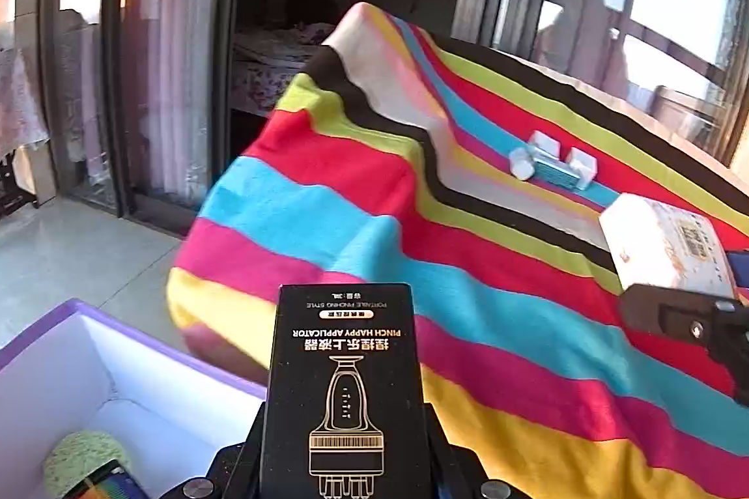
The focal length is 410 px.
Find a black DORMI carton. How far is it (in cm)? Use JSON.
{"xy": [345, 458], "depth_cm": 9.1}
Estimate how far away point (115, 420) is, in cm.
29.2
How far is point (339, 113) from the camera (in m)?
0.342
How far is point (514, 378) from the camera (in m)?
0.209
